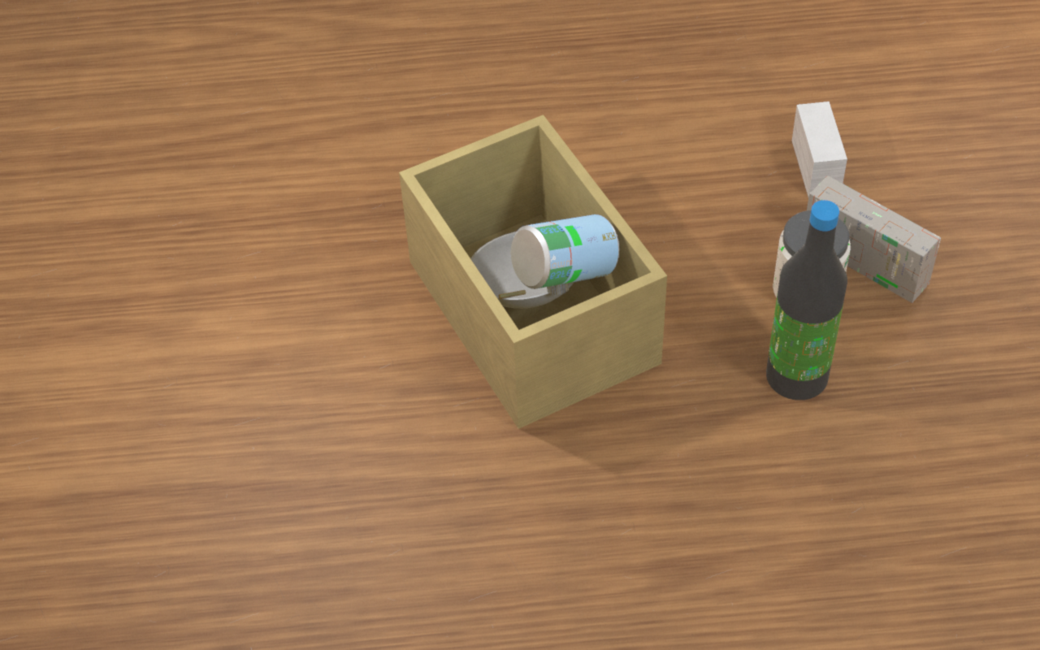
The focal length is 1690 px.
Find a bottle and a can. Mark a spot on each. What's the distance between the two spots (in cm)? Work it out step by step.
Bottle: pixel (808, 311), depth ~ 190.4 cm
Can: pixel (565, 251), depth ~ 193.0 cm
Gap in the image plane ~ 28.2 cm
Depth gap = 193.0 - 190.4 = 2.6 cm
Total distance = sqrt(gap in the image plane**2 + depth gap**2) = sqrt(28.2**2 + 2.6**2) = 28.3 cm
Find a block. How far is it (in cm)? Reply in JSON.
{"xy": [817, 145], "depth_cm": 220.5}
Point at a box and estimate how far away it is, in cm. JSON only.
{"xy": [881, 240], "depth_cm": 208.7}
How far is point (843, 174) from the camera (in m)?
2.210
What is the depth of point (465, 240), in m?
2.191
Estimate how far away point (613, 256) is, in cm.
197.4
